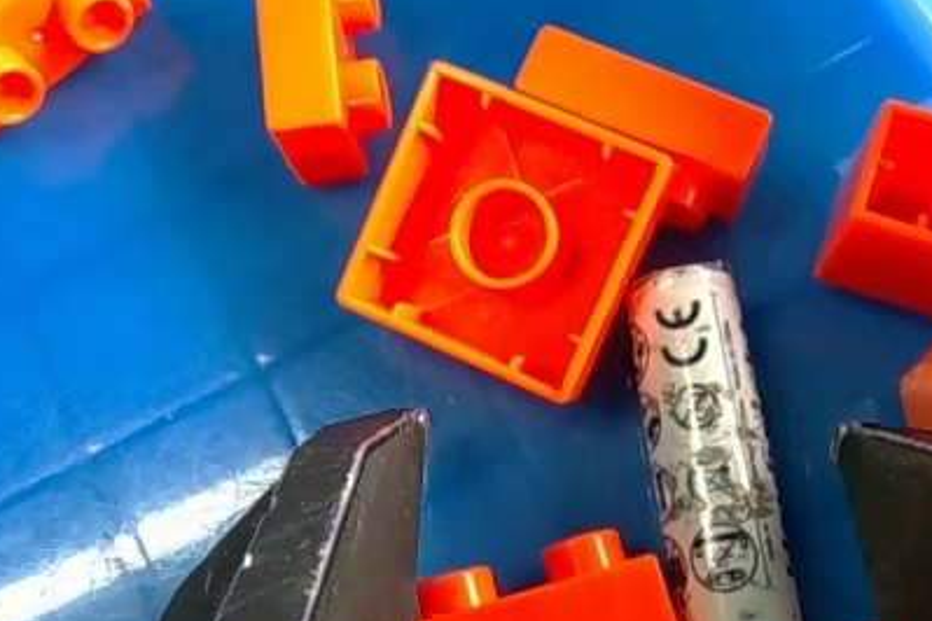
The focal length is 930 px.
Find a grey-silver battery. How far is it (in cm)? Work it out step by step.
Location: (720, 465)
Edge pixels: (651, 481), (768, 459)
Size in pixels = sqrt((768 - 651)^2 + (481 - 459)^2) = 119 px
True size ≈ 1.6 cm
Distance from the camera = focal length * true size / size in pixels = 930 * 1.6 / 119 = 12.5 cm
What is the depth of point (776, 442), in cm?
13.3
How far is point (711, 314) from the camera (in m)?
0.126
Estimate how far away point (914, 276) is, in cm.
12.6
